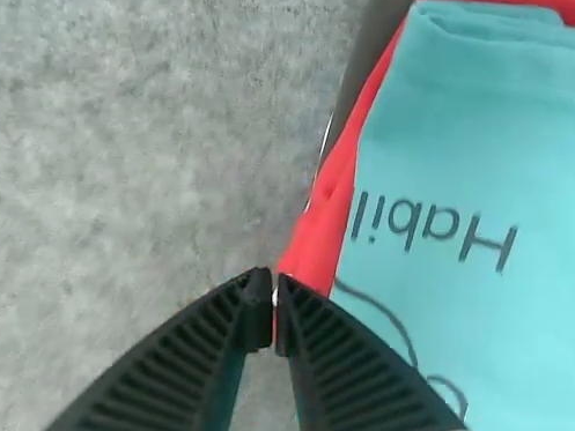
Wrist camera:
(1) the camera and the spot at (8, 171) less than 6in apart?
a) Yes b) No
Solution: b
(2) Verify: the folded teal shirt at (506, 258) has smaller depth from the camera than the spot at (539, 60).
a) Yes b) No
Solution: b
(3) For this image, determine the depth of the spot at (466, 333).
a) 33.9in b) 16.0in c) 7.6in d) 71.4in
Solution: c
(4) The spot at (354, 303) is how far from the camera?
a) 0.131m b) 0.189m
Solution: b
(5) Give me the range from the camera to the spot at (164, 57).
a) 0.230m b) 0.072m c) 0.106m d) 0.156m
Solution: a
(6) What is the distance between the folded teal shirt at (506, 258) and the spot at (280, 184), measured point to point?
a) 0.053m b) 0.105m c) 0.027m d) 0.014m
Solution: b
